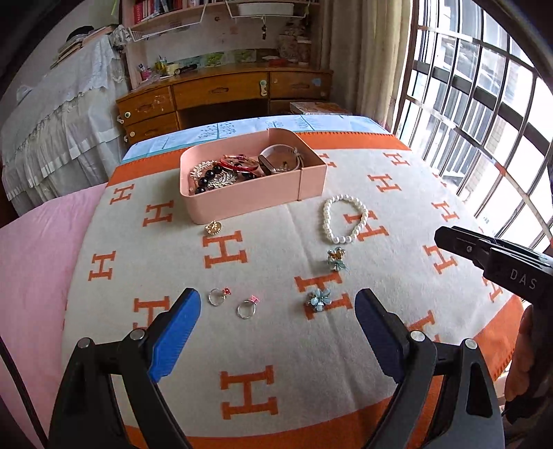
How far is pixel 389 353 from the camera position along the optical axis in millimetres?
67

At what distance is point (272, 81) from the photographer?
2.817 feet

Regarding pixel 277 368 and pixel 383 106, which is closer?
pixel 277 368

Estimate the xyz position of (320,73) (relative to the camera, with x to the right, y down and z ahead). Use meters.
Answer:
(0.236, -0.826, 0.846)

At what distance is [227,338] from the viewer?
0.17 m

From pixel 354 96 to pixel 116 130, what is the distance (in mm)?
1306

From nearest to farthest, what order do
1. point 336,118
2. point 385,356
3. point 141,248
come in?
point 385,356 → point 141,248 → point 336,118

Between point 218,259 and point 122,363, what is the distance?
0.548 ft

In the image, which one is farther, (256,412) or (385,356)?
(256,412)

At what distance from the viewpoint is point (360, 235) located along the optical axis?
0.24 metres

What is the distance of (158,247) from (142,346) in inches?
7.40

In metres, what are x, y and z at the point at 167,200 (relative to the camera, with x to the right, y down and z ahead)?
(-0.156, -0.049, 0.277)

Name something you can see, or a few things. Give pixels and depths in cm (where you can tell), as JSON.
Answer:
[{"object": "pearl bracelet", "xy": [326, 218]}, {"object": "wooden desk", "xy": [221, 90], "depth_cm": 85.7}, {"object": "blanket", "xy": [277, 345], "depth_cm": 16.2}, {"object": "pink open box", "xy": [242, 202], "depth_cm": 24.3}, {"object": "pink sheet", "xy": [31, 276]}, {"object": "blue flower brooch", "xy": [319, 299], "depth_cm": 18.6}]

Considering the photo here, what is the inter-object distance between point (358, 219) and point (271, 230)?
0.11 metres

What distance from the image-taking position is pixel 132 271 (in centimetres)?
20.4

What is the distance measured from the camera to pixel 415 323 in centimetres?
16.5

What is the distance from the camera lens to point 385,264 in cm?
21.0

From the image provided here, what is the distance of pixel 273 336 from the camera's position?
0.17 metres
